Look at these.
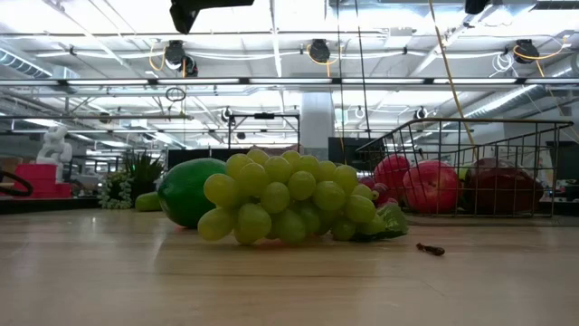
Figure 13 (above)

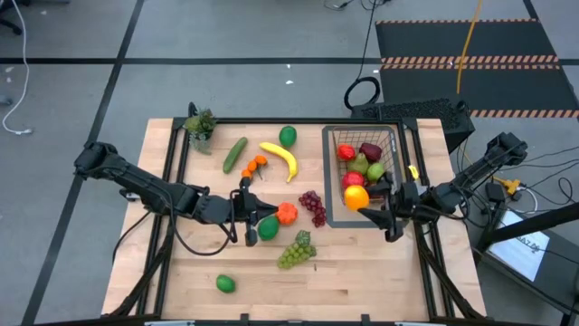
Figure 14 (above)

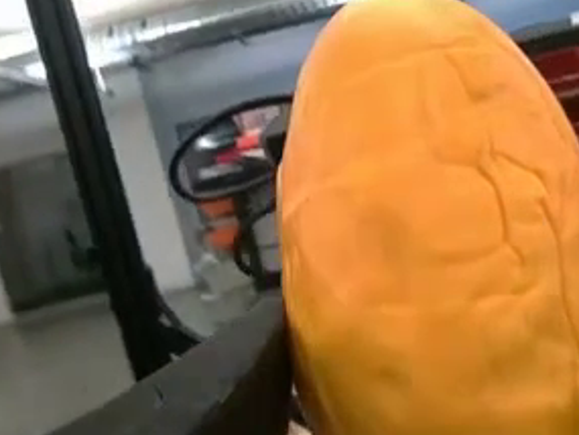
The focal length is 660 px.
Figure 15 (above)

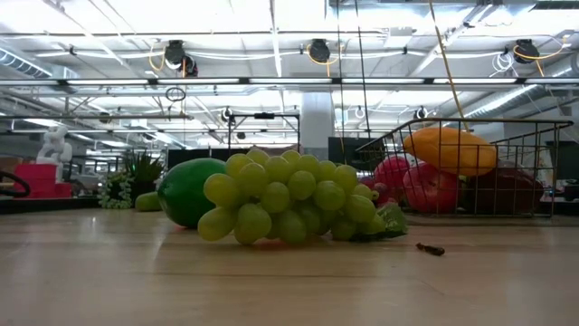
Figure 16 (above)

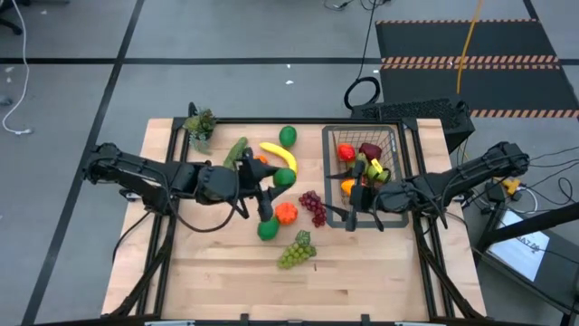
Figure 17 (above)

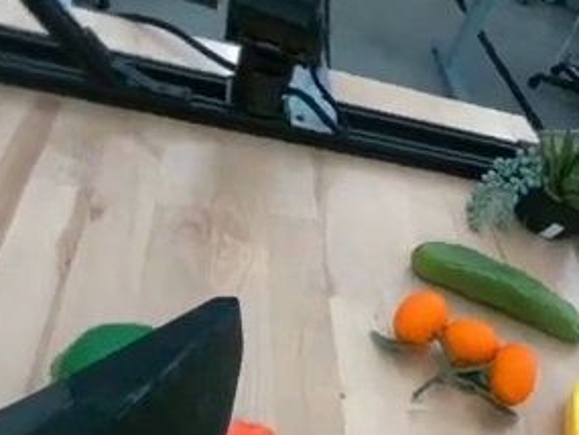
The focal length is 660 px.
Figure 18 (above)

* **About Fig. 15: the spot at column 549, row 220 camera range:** 0.085 m.
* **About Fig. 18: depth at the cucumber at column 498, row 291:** 0.535 m.
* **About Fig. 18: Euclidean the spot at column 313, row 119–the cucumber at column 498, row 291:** 0.261 m.
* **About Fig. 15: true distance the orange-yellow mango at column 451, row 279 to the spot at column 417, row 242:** 0.007 m.
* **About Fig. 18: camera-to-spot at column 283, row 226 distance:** 0.568 m.
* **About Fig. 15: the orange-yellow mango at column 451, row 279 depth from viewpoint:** 0.084 m.
